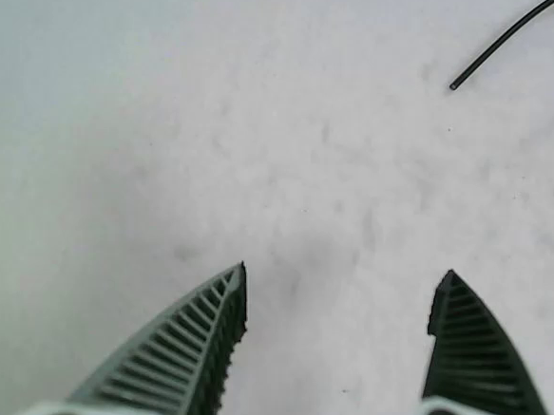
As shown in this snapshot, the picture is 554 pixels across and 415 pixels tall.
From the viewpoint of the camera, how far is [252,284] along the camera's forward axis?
0.17 meters

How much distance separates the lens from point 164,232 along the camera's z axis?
17.8 cm

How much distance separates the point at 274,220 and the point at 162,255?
0.05 metres

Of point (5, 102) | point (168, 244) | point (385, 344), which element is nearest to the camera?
point (385, 344)

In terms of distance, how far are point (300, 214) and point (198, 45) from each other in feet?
0.31

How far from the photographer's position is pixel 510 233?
0.524ft

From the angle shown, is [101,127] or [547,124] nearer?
[547,124]

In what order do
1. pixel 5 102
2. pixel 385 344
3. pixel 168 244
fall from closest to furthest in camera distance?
1. pixel 385 344
2. pixel 168 244
3. pixel 5 102

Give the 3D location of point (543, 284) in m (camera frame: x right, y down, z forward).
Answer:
(0.092, 0.027, 0.154)

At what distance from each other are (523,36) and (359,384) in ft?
0.49

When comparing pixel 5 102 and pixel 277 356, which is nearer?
pixel 277 356

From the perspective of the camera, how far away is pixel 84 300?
0.574 ft

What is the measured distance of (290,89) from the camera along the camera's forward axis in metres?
0.19

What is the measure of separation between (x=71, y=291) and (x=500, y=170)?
0.17 metres

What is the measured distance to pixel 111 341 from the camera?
169mm

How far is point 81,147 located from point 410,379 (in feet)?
0.54

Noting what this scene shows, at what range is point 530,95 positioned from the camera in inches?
6.70

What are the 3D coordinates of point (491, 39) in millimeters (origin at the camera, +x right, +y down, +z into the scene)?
(87, -69, 178)

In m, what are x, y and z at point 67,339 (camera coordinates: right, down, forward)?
(-0.083, 0.053, 0.172)

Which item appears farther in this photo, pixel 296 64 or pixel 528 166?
pixel 296 64

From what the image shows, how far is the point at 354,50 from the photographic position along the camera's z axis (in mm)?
186

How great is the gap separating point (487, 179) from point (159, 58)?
0.491ft

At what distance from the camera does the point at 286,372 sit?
0.16 m
